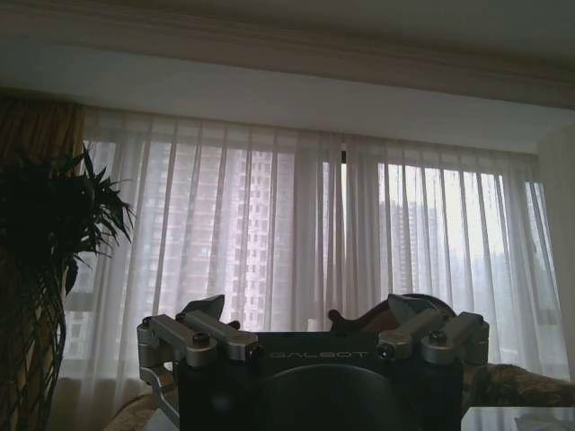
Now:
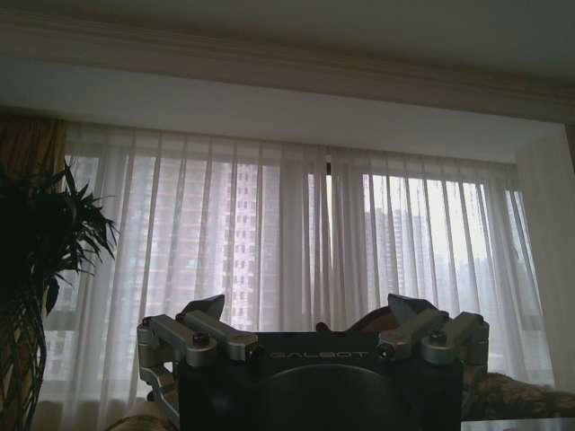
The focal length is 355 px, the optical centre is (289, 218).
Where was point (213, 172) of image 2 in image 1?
[227, 160]
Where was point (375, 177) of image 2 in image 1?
[390, 166]
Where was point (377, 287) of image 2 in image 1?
[391, 279]
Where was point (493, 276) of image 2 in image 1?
[509, 269]
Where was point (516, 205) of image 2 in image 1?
[535, 197]
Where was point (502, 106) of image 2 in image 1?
[525, 94]
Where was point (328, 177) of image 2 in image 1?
[343, 165]
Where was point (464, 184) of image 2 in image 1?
[482, 175]
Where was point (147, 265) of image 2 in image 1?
[162, 252]
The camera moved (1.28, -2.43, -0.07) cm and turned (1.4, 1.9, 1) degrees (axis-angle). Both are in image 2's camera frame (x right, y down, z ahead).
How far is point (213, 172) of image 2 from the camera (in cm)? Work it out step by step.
In image 1: (227, 160)
Lens distortion: small
With the camera's turn undone = (227, 160) rotated by (-1.4, -1.9, -1) degrees = (214, 170)
Parallax in y = 170 - 172 = -2 px, too small to triangulate
Depth by eye: about 265.7 cm
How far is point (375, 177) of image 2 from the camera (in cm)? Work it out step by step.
In image 1: (390, 166)
Lens distortion: small
With the camera's turn undone = (390, 166) rotated by (-1.4, -1.9, -1) degrees = (376, 174)
Parallax in y = 174 - 177 = -3 px, too small to triangulate
Depth by eye: about 294.0 cm
